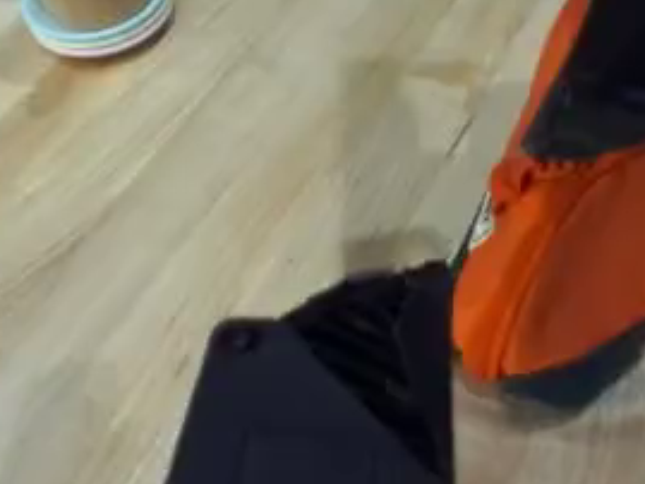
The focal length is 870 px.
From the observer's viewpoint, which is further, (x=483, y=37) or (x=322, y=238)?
(x=483, y=37)

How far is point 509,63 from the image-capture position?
469 millimetres

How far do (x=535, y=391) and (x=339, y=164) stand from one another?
156 mm

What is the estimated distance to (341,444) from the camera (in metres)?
0.11

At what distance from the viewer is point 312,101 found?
470 mm

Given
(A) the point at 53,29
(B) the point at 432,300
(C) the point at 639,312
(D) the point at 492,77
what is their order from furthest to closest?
(A) the point at 53,29 > (D) the point at 492,77 > (C) the point at 639,312 > (B) the point at 432,300

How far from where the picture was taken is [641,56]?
6.91 inches

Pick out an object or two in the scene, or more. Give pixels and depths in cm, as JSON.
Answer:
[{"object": "bag", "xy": [629, 236], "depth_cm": 31.6}]

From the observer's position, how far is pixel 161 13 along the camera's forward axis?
0.51m

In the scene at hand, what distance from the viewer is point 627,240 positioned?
31.6 cm

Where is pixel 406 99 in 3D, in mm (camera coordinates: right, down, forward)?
(45, -76, 462)

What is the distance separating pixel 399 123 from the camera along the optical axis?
0.45 metres

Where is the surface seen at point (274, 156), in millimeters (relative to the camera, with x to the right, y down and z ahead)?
(-23, -43, 450)

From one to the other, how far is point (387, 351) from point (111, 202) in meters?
0.34

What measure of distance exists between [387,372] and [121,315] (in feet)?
0.97

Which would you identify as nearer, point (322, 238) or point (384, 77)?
point (322, 238)

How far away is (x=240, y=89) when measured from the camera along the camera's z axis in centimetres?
48.2

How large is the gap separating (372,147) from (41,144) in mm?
171
